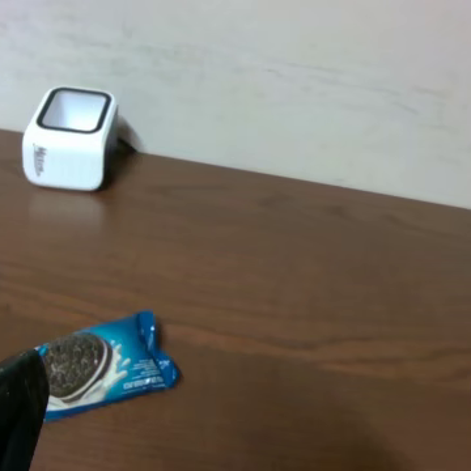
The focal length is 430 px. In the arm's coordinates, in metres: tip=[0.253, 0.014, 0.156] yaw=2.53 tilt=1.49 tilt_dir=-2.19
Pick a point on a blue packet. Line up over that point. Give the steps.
Blue packet: pixel (107, 365)
Where the gripper would land: below the image
Error right in the image ≈ -0.074 m
Error up in the image ≈ 0.118 m
Image right, in the arm's axes = (cos(yaw), sin(yaw)) = (cos(2.53), sin(2.53)) = (-0.819, 0.574)
Image up, in the arm's axes = (-sin(yaw), cos(yaw)) = (-0.574, -0.819)
Move = error right × image right + error up × image up = -0.074 × (-0.819, 0.574) + 0.118 × (-0.574, -0.819) = (-0.007, -0.139) m
Goal = tip + move = (0.253, 0.014) + (-0.007, -0.139) = (0.246, -0.125) m
Distance to move = √((-0.007)² + (-0.139)²) = 0.139 m
Already lined up (within 0.02 m)? 0.139 ≥ 0.02, so no
